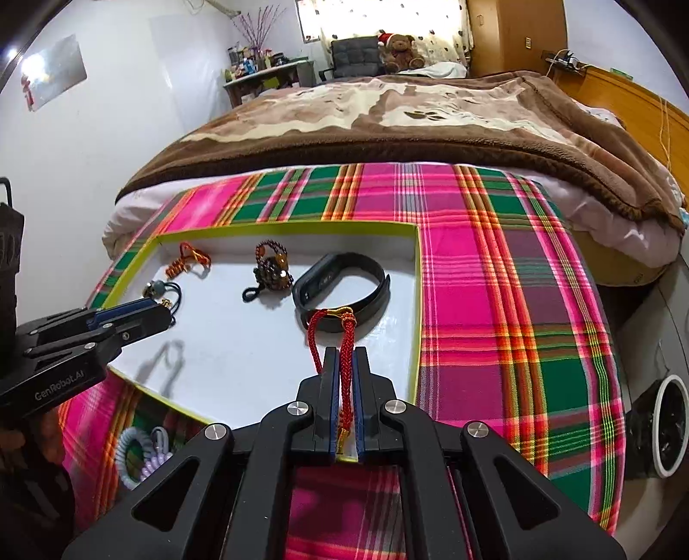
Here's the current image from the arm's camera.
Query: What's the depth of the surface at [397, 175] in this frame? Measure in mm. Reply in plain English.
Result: In this image, the depth of the surface at [397, 175] is roughly 282 millimeters.
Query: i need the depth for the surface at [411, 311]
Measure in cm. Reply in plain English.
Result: The surface at [411, 311] has a depth from the camera of 16.9 centimeters.
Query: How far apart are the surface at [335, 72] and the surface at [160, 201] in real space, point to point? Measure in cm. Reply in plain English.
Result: As the crow flies, the surface at [335, 72] to the surface at [160, 201] is 211.9 centimeters.
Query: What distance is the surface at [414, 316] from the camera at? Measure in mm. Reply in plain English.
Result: In camera coordinates, the surface at [414, 316] has a depth of 165 millimeters.
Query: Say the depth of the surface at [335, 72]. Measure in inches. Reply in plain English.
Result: The depth of the surface at [335, 72] is 68.5 inches.
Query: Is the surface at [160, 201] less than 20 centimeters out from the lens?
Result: nope
